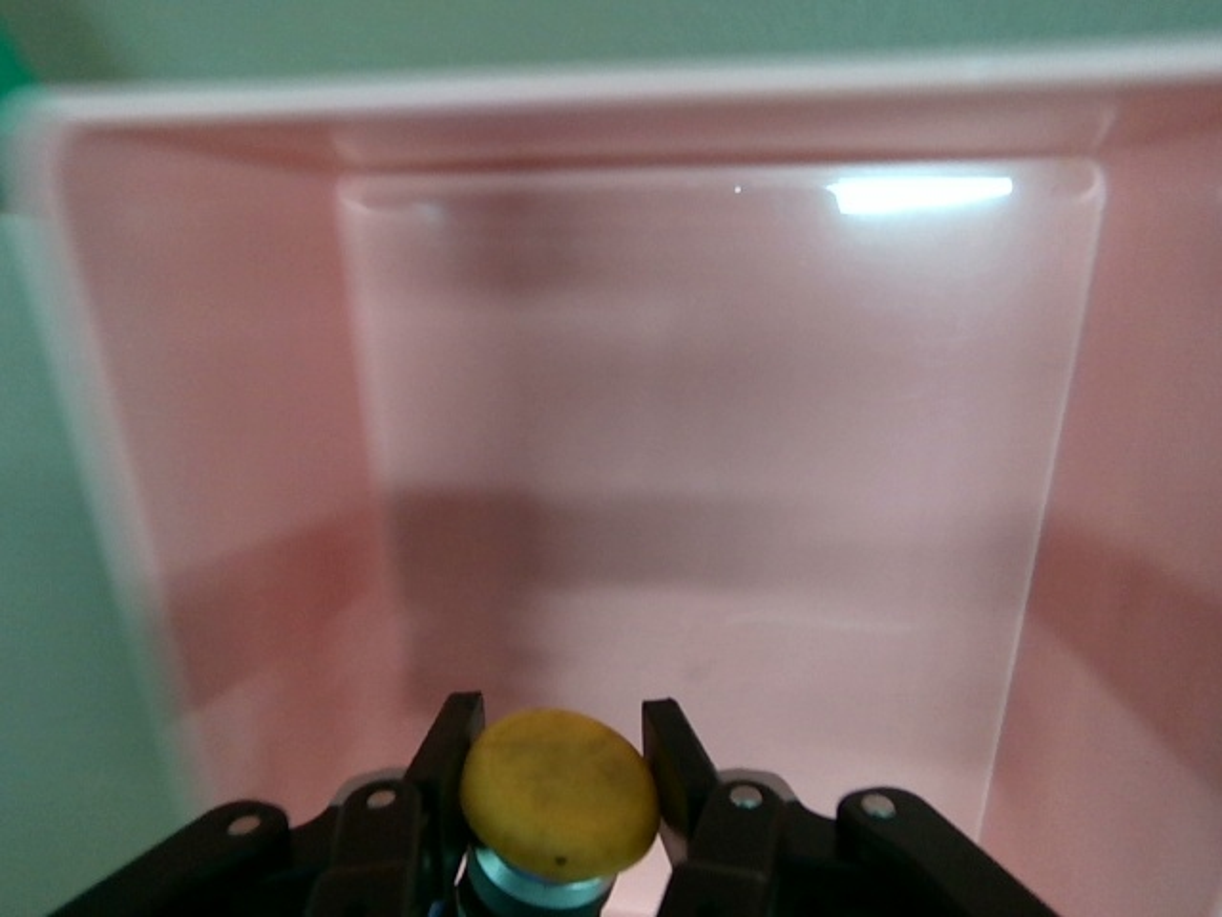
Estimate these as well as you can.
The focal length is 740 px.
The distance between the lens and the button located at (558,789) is 5.1 inches.
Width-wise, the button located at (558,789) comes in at 1.4 inches.
